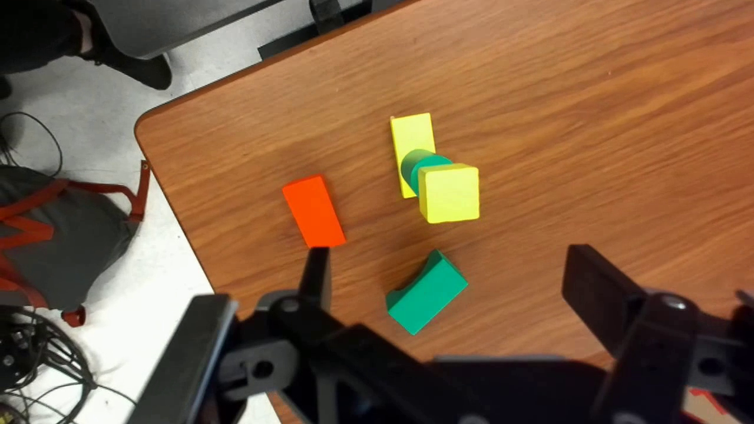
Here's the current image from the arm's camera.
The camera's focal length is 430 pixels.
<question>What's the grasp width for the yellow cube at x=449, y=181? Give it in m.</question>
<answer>0.036 m or so.</answer>
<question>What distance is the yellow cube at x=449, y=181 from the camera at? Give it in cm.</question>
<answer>I'd estimate 25.5 cm.</answer>
